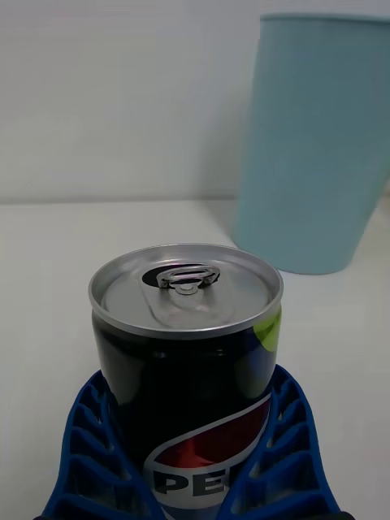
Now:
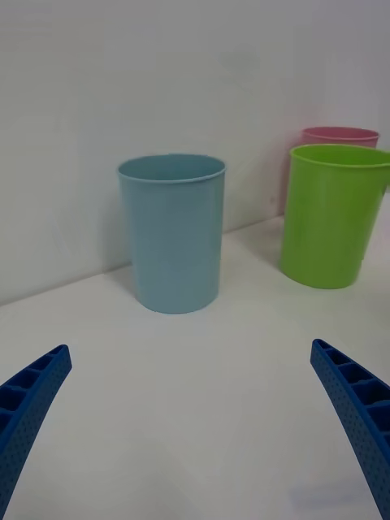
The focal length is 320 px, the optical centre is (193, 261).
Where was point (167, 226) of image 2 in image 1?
[324, 111]
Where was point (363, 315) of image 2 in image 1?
out of view
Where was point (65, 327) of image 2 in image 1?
[129, 244]
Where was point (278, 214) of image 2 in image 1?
out of view
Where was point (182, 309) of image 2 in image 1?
[295, 265]
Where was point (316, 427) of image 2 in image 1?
out of view
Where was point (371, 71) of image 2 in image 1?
out of view
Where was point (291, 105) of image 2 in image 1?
out of view
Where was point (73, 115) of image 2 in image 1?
out of view
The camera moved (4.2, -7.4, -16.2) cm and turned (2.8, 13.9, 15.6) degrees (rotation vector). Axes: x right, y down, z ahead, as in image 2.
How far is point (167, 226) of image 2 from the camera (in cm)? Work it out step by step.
Match in image 1: (324, 111)
Lens distortion: small
Corrected for the turn = (324, 111) rotated by (-2.8, -13.9, -15.6) degrees = (200, 119)
Parallax in y = 119 - 226 = -107 px
Pixels from centre = 119 - 261 = -142 px
Depth = (focal length * move down - pixels from centre * move ahead) / parallax = (320 * (-7.4) - (-142) * (-16.2)) / (-107) = (-2368 - 2300.4) / (-107) = -4668.4 / (-107) = 43.6 cm
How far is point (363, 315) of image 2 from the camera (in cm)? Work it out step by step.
Match in image 1: out of view, so can't triangulate
Depth by eye: about 50.0 cm
